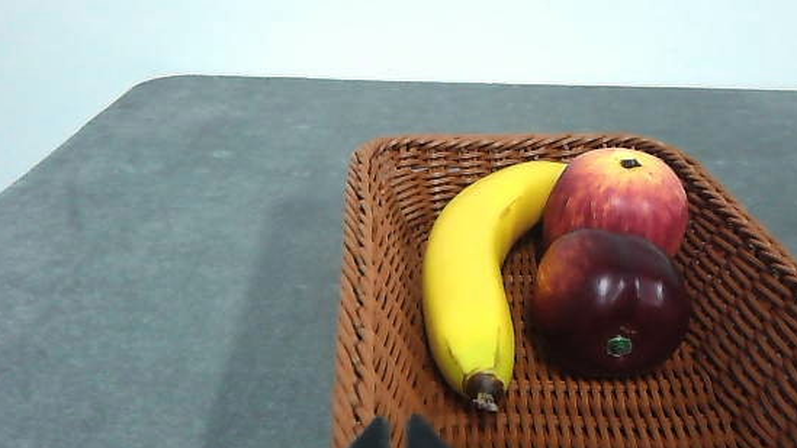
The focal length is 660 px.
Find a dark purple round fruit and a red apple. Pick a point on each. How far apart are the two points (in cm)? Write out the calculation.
Dark purple round fruit: at (609, 299), depth: about 26.8 cm
Red apple: at (620, 196), depth: about 31.5 cm
Offset across the image: about 5.2 cm
Depth offset = 31.5 - 26.8 = 4.7 cm
Total distance = sqrt(offset across the image^2 + depth offset^2) = sqrt(5.2^2 + 4.7^2) = 7.0 cm
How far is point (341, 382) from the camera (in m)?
0.217
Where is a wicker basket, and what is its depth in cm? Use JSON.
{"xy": [360, 366], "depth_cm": 22.2}
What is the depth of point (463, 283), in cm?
28.7
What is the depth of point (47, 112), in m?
0.726
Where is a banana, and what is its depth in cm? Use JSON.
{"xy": [468, 279], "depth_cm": 29.0}
